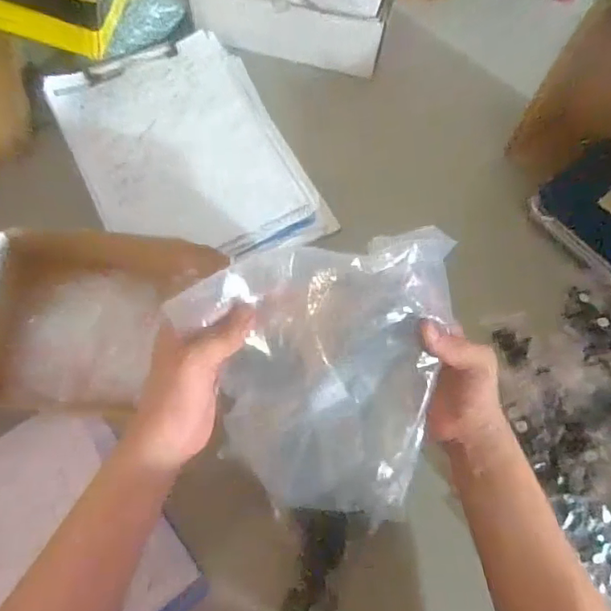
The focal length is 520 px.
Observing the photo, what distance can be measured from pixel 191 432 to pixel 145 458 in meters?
0.04

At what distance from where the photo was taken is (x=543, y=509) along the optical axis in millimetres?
385

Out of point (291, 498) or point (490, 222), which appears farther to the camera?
point (490, 222)

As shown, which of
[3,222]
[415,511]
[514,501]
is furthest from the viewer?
[3,222]

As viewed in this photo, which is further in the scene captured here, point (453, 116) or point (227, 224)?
point (453, 116)

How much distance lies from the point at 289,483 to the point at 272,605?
109 mm

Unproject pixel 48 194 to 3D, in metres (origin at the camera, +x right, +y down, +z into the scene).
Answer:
(-0.324, -0.141, 0.656)

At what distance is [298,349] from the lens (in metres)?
0.42

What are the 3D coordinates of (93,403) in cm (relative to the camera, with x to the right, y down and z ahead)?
(-20.7, 9.6, 50.9)

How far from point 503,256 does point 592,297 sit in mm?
104

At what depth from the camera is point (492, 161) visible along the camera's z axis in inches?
24.63

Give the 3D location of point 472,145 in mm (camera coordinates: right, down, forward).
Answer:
(206, -197, 641)

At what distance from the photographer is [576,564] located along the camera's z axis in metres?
0.37

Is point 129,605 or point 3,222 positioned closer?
point 129,605

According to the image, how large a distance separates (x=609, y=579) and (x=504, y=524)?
0.15 m

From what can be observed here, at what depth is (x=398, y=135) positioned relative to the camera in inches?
26.76

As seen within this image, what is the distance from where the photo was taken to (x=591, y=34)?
50.7cm

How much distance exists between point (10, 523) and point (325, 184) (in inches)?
20.76

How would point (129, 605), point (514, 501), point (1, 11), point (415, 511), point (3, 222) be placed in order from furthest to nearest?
point (3, 222), point (1, 11), point (415, 511), point (129, 605), point (514, 501)

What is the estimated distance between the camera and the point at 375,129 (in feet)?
2.26

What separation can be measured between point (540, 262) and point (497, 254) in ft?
0.16

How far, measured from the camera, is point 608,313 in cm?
54.6

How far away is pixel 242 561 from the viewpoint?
1.502 ft
